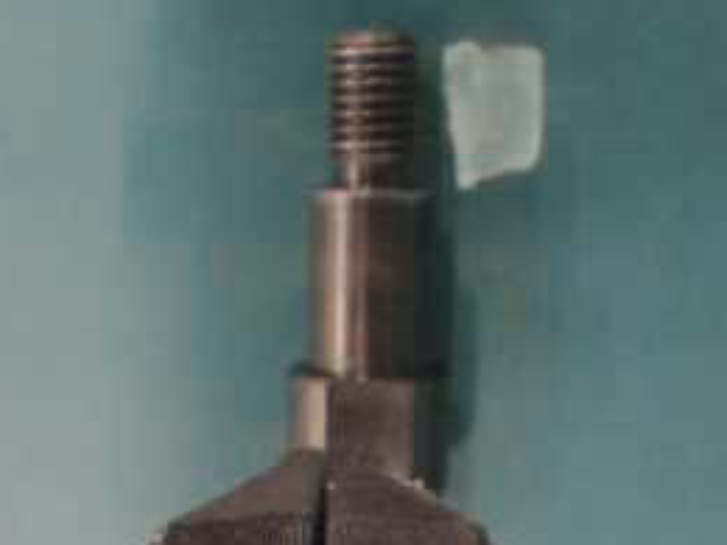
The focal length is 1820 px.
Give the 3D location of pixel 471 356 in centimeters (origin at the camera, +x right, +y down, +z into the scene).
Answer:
(1.4, 1.1, 23.2)

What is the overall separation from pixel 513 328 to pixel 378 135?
32mm

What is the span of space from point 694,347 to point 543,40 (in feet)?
0.142

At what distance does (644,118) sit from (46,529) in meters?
0.093

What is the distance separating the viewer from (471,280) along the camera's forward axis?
0.755 feet

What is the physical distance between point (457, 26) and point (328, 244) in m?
0.031

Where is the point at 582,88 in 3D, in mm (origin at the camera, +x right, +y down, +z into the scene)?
(27, -23, 226)

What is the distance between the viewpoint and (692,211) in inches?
9.02

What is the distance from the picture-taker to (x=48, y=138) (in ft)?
0.742

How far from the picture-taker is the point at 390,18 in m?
0.224

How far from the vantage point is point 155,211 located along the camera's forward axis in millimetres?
228

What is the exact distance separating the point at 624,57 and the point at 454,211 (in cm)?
2.8

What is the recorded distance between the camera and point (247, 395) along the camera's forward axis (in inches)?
9.14

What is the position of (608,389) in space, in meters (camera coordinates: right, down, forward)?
(0.031, 0.015, 0.233)

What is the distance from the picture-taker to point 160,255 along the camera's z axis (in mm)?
229

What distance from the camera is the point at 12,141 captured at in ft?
0.742

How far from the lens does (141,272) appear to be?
0.229 m

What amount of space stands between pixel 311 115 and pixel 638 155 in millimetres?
41
